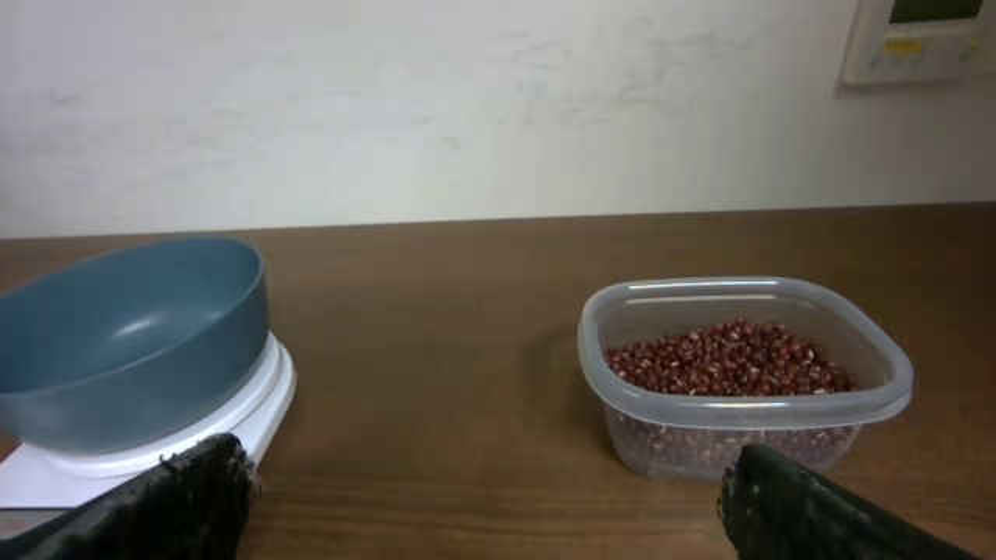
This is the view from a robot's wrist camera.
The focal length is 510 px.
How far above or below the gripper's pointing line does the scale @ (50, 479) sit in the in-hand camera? down: 151 mm
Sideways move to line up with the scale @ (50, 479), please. left: 252 mm
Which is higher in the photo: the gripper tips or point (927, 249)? point (927, 249)
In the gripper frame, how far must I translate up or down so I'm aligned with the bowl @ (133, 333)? down: 117 mm
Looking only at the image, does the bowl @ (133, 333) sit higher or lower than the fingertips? higher
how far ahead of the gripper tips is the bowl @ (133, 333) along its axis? 242 mm
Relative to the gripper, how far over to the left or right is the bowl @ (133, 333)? left: 264 mm
